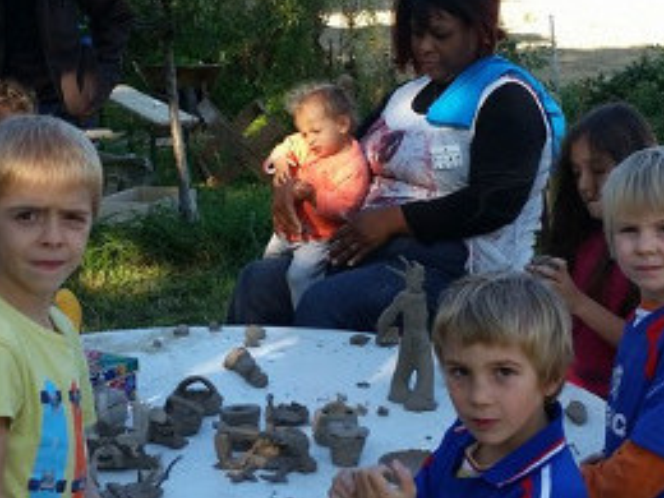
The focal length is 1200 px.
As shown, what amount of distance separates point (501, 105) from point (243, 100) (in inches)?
304

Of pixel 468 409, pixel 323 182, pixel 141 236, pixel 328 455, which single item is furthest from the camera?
pixel 141 236

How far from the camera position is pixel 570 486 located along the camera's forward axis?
2108 mm

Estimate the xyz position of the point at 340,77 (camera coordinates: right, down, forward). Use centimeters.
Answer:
(7, -137, 962)

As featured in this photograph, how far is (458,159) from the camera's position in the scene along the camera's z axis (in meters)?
3.94

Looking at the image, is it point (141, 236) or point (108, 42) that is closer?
point (108, 42)

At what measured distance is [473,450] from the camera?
89.4 inches

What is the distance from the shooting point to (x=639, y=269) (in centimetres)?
248

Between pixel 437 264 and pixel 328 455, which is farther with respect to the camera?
pixel 437 264

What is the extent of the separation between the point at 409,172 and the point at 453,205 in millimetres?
217

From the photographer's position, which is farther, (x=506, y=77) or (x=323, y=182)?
(x=323, y=182)

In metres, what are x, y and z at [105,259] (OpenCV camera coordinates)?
(-1.35, 0.06, 7.22)

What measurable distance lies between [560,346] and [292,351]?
1.70 meters

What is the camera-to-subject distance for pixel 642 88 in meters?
8.95

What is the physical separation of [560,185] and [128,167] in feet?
21.3

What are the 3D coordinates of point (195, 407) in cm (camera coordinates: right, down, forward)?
(-36, 41, 316)

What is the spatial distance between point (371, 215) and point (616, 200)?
157 centimetres

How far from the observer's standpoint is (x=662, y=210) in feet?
8.05

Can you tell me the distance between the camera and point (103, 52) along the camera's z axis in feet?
17.2

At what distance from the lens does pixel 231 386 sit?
3.48 m

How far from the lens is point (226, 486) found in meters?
2.81

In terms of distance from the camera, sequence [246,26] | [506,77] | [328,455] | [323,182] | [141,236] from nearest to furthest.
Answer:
[328,455]
[506,77]
[323,182]
[141,236]
[246,26]

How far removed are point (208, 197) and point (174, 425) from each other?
220 inches
